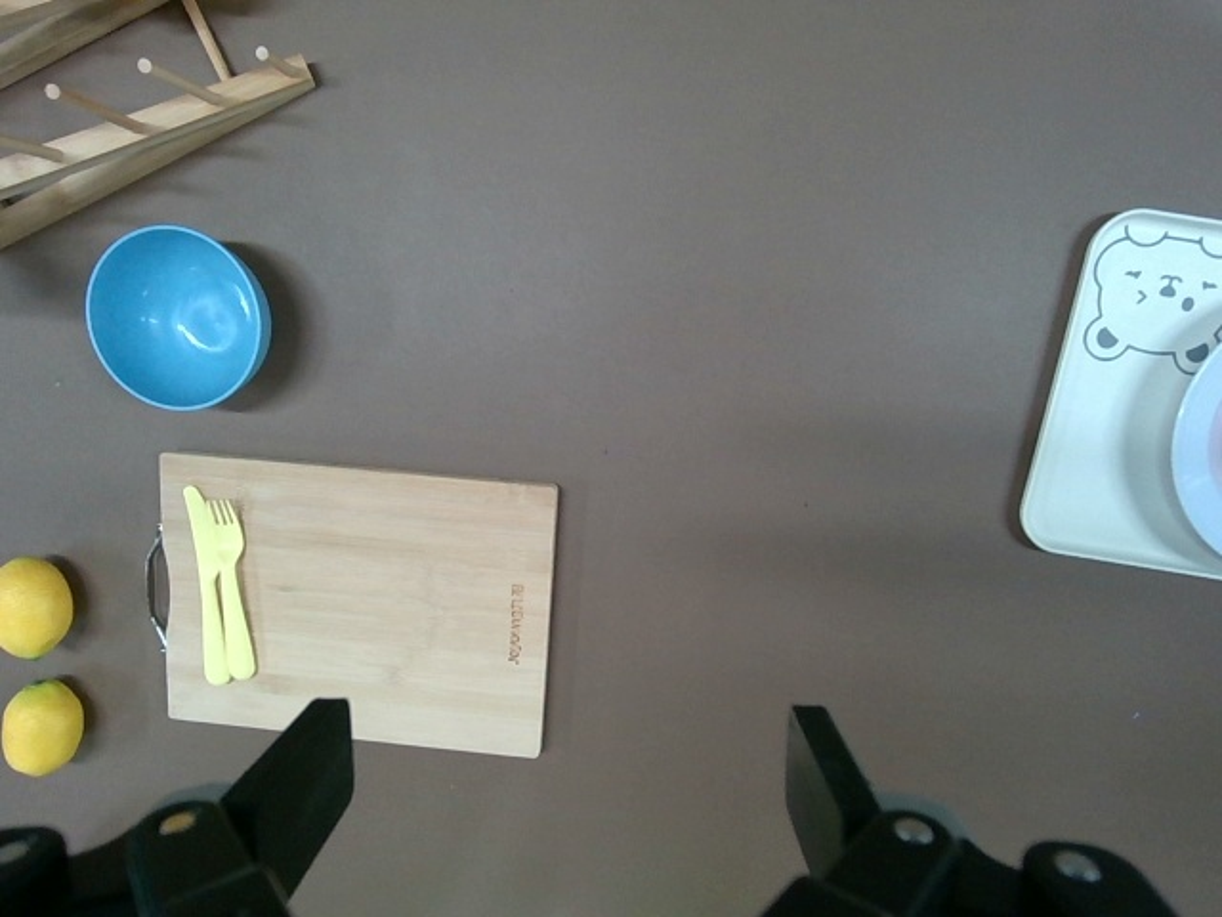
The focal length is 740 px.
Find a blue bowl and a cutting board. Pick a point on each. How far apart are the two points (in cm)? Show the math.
Blue bowl: at (176, 310), depth: about 57.5 cm
Cutting board: at (396, 587), depth: about 61.2 cm
Offset across the image: about 27.5 cm
Depth offset = 61.2 - 57.5 = 3.7 cm
Straight-line distance = sqrt(offset across the image^2 + depth offset^2) = sqrt(27.5^2 + 3.7^2) = 27.7 cm
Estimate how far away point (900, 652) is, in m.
0.614
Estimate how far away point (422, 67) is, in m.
0.554
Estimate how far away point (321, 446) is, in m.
0.606
